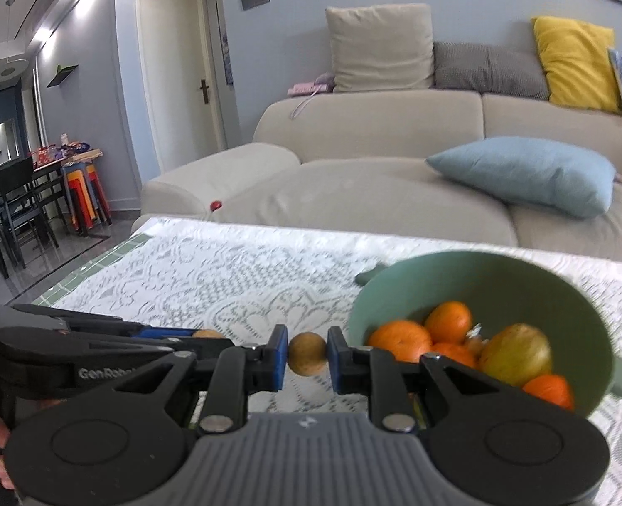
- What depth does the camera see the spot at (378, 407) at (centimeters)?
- about 6 cm
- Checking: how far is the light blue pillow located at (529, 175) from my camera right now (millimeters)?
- about 512 mm
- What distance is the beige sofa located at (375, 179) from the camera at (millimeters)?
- about 758 mm
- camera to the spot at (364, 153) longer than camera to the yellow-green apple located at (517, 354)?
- yep
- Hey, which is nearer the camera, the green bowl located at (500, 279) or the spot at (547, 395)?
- the spot at (547, 395)
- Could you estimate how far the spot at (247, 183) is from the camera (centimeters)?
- about 98 cm
